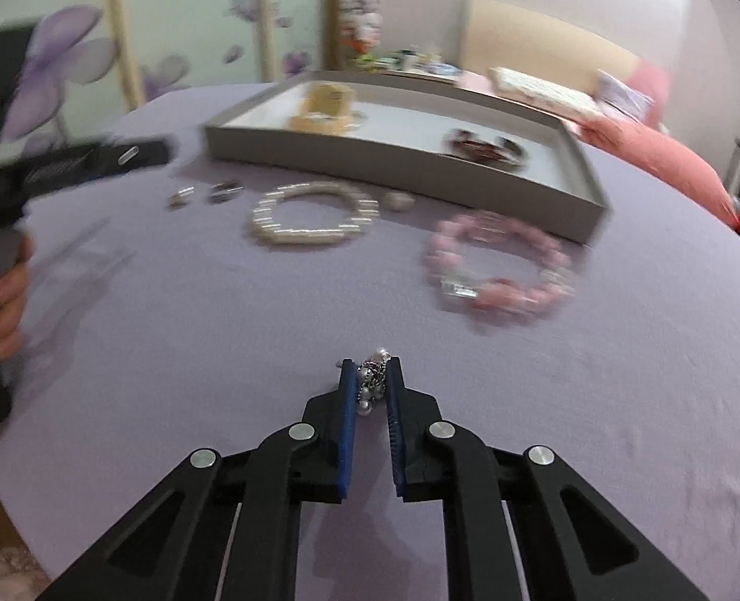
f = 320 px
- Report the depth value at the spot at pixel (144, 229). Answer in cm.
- 19.0 cm.
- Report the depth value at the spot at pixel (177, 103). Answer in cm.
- 40.2 cm.
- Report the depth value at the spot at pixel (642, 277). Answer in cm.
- 17.9 cm.
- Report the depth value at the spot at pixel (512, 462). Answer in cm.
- 6.8 cm.
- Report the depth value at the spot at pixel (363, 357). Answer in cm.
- 13.9 cm.
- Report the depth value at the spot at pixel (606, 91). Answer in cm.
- 128.6 cm.
